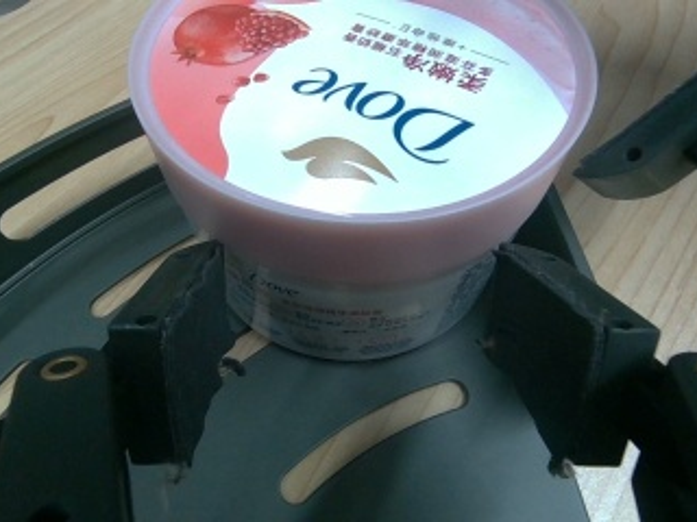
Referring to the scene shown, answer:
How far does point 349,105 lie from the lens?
3.56 inches

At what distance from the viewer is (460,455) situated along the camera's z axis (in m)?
0.126

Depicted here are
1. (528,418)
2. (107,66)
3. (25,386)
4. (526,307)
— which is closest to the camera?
(25,386)

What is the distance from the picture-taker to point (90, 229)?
6.05 inches

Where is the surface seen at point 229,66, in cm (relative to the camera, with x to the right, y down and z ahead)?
(-2.5, -4.0, 9.6)

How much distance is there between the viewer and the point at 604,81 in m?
0.207

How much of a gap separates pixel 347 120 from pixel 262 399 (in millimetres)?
81

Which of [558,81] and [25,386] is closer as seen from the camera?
[25,386]

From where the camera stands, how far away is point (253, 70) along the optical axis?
95 millimetres

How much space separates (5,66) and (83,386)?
215 millimetres

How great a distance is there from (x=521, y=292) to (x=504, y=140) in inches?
1.09

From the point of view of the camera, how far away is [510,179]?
83 millimetres

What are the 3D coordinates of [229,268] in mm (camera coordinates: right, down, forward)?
(-25, 2, 96)

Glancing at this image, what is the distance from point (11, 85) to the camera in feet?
0.644

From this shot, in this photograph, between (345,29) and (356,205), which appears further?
(345,29)

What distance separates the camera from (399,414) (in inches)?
5.16

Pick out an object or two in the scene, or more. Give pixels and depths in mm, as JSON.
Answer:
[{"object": "tub", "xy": [367, 120], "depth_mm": 89}, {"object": "dark slotted plate", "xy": [72, 283], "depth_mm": 145}]
